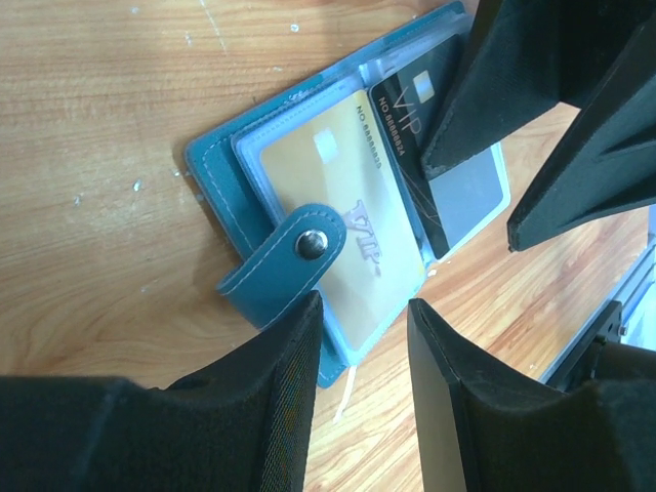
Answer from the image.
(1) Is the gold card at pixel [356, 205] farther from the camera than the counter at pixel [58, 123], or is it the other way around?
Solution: gold card
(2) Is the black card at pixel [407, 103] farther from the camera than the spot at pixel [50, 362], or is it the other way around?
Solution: black card at pixel [407, 103]
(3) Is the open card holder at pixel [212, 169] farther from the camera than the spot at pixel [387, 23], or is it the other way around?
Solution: spot at pixel [387, 23]
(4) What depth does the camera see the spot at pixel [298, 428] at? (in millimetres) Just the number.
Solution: 96
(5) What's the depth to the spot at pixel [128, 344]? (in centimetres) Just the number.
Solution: 12.8
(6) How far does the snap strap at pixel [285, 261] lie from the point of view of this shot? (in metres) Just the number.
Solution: 0.133
